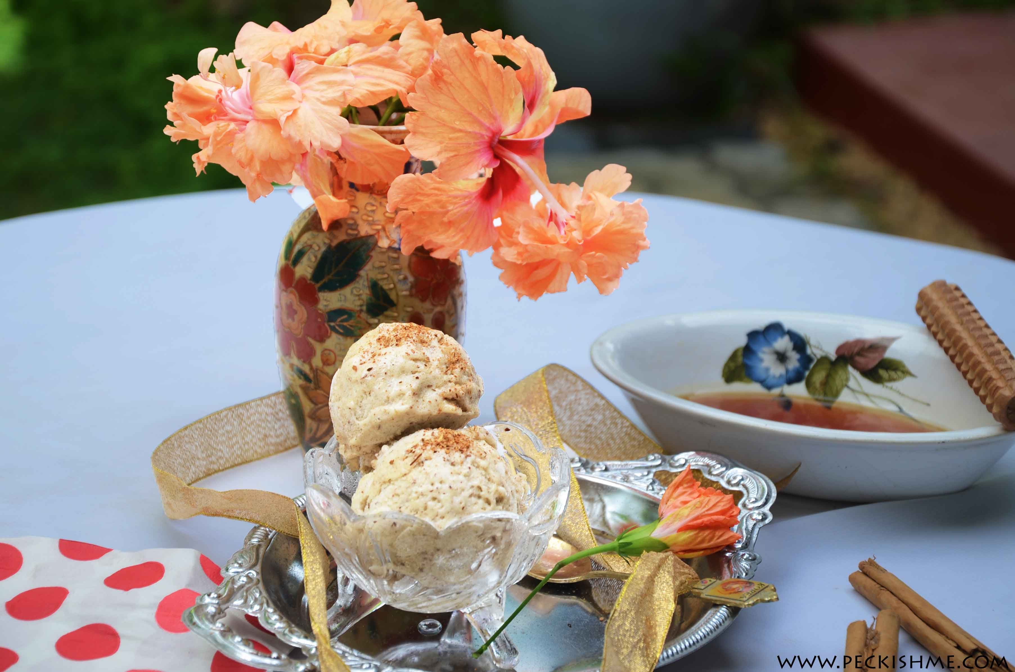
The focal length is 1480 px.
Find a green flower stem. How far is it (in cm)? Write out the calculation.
Pixel: (543, 583)
Opposite edges: (472, 654), (618, 539)
Apparent size = √((618 − 472)² + (654 − 539)²) = 186 px
Actual size ≈ 8.2 cm
Depth = focal length × actual size / apparent size = 1480 × 8.2 / 186 = 65.2 cm
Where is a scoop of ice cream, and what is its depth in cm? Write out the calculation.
Pixel: (441, 476)
Opposite edges: (360, 482), (521, 474)
Apparent size = √((521 − 360)² + (482 − 474)²) = 161 px
Actual size ≈ 6.7 cm
Depth = focal length × actual size / apparent size = 1480 × 6.7 / 161 = 61.6 cm
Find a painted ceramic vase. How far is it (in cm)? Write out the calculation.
Pixel: (351, 299)
Opposite edges: (287, 403), (418, 162)
Apparent size = √((418 − 287)² + (403 − 162)²) = 274 px
Actual size ≈ 13.5 cm
Depth = focal length × actual size / apparent size = 1480 × 13.5 / 274 = 72.9 cm
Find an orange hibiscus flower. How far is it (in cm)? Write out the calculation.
Pixel: (479, 141)
Opposite edges: (434, 253), (522, 38)
Apparent size = √((522 − 434)² + (253 − 38)²) = 232 px
Actual size ≈ 10.5 cm
Depth = focal length × actual size / apparent size = 1480 × 10.5 / 232 = 67.0 cm
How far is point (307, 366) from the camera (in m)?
0.74
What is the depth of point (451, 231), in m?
0.67
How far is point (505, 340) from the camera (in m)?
0.96
